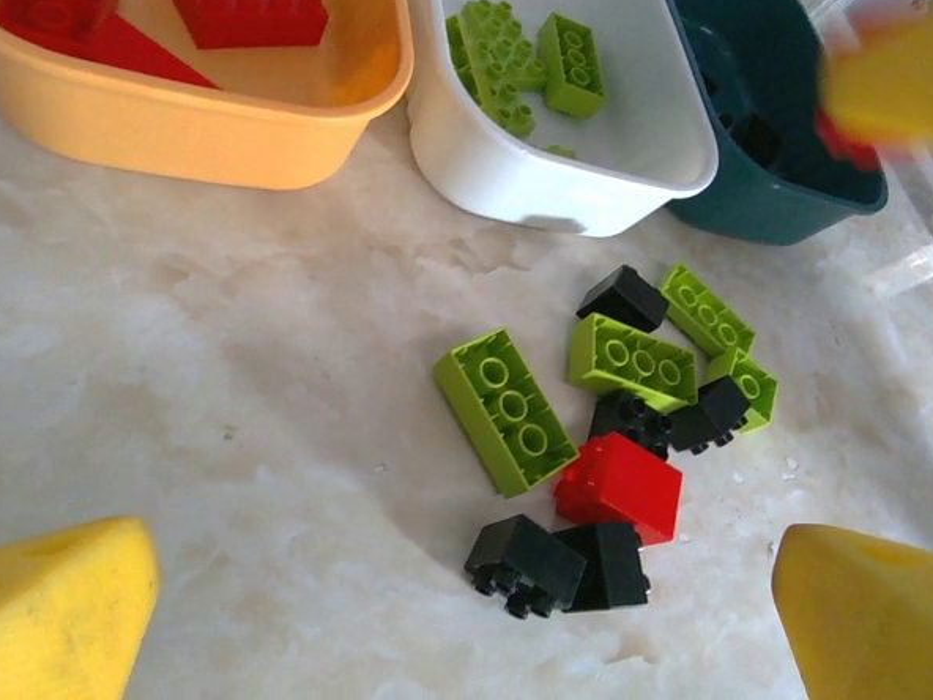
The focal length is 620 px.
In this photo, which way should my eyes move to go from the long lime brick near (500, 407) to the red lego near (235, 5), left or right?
left

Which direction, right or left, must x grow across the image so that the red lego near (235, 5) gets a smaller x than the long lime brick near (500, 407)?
right

